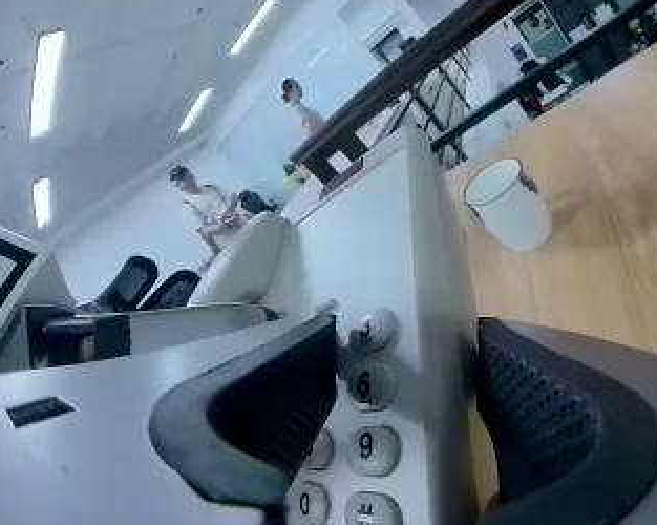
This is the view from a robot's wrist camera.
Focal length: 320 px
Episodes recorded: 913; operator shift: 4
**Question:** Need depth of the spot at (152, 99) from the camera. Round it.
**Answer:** ~444 cm.

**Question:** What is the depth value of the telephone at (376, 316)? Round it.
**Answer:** ~12 cm.

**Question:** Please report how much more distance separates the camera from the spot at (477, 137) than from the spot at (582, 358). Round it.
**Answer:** ~197 cm.

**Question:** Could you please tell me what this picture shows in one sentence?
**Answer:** A gripper's two dark, textured fingers are positioned around the edge of a white object with numbered buttons, with a white cup on a wooden surface and people in the background.

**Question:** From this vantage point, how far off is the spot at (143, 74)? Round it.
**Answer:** ~379 cm.

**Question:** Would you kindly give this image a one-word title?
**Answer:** Office

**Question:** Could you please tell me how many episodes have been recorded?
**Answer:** 913 episodes have been recorded.

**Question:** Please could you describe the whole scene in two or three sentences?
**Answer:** The tilted view shows a white device with a number keypad between two dark gripper fingers, beside a white cup on a wooden surface. Behind it is a bright indoor room with white walls and long ceiling lights. Two people and some dark chairs can be seen in the background.

